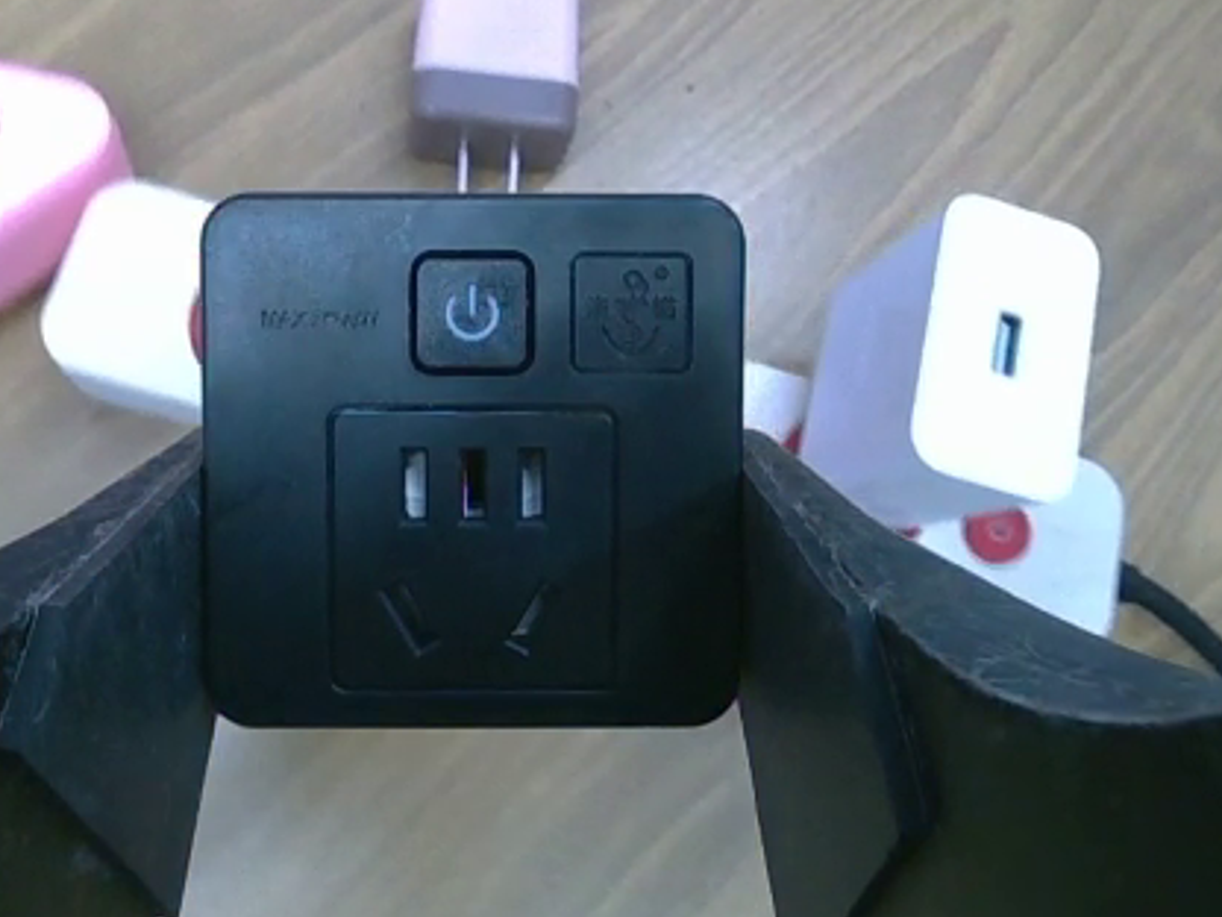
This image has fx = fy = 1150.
<question>If you counted objects on each side of the photo's vertical midline, which side's count, right or left, would include the white charger?</question>
<answer>Right</answer>
<question>If I drag the white charger straight away from the black square socket adapter, which way does it move in the image, left or right?</question>
<answer>Right</answer>
<question>If the camera focused exactly on the black square socket adapter, would the white charger be blurred because it lies behind the focus or in front of the focus?</question>
<answer>Behind the focus</answer>
